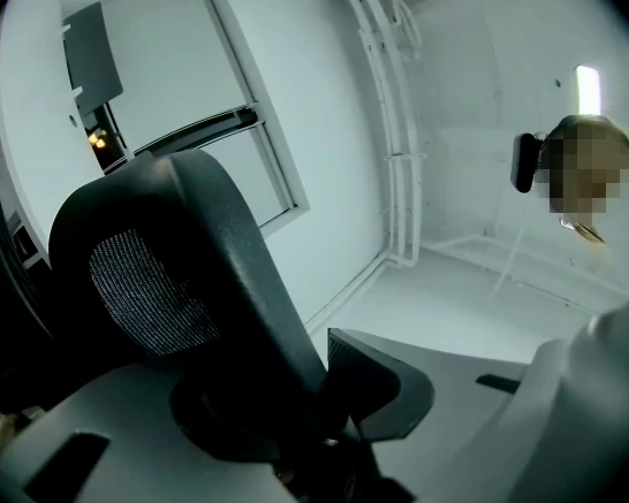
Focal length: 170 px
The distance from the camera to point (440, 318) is 163.6 cm.
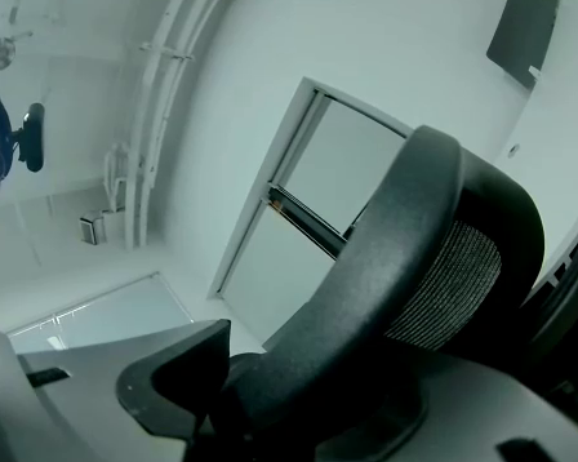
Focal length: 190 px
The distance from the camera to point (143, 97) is 105.4 cm.
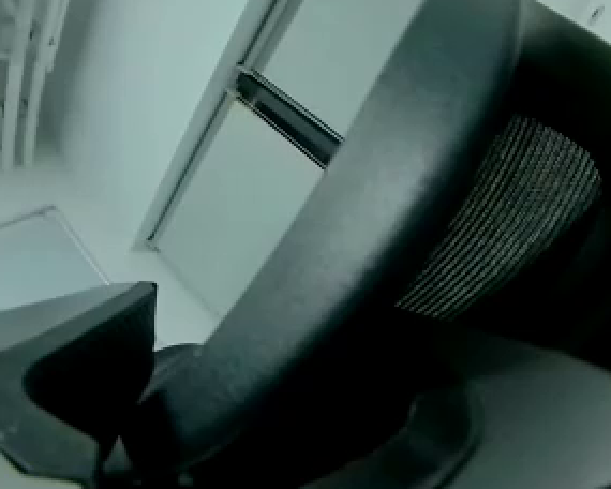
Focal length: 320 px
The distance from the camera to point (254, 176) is 159.6 cm.
